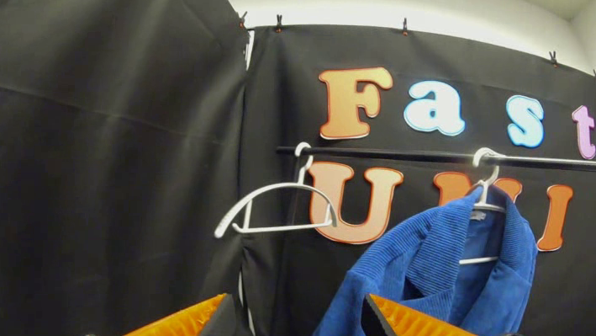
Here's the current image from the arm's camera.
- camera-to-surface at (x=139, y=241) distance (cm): 51.0
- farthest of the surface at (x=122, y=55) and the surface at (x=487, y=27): surface at (x=487, y=27)
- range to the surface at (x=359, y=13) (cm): 114.6
